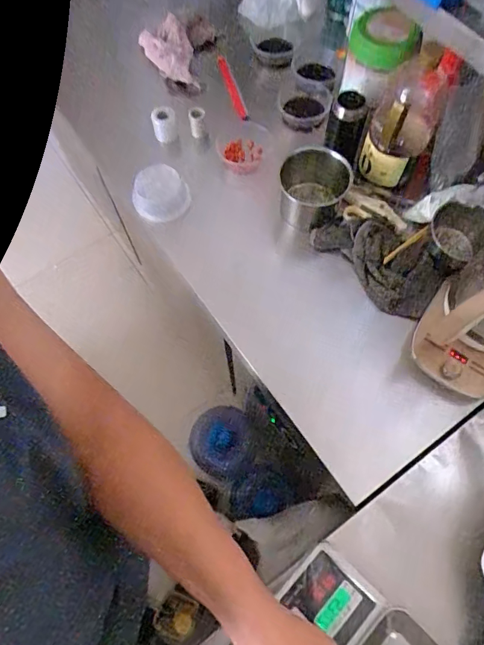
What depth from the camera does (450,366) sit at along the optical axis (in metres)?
0.715

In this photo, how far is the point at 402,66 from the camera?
2.550ft

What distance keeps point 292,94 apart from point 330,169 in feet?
0.934

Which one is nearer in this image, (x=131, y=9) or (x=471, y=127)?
(x=471, y=127)

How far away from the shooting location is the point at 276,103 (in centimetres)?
105.2

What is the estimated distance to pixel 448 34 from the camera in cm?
71.9

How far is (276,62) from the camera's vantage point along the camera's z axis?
1.083 m

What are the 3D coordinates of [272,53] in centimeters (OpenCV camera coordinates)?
(7.6, -66.5, 109.5)

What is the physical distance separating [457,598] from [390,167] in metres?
0.726

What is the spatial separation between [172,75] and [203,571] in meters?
1.088

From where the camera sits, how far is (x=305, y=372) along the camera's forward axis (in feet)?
3.313

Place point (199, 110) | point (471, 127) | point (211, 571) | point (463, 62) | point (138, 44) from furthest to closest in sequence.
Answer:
point (138, 44) > point (199, 110) > point (471, 127) > point (463, 62) > point (211, 571)

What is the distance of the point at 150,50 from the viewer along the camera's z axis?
3.641 feet

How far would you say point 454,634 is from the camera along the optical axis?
635mm

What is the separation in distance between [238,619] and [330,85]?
1010 millimetres

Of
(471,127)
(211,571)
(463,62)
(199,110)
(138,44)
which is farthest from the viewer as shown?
(138,44)

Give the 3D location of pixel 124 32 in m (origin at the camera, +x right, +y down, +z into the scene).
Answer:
(-0.304, -0.749, 1.145)

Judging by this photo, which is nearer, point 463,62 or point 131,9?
point 463,62

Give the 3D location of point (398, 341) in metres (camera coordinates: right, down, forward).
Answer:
(0.301, 0.036, 0.850)

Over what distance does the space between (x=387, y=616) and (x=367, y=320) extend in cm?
50.8

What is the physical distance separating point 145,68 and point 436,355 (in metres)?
0.983

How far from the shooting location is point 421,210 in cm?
86.4
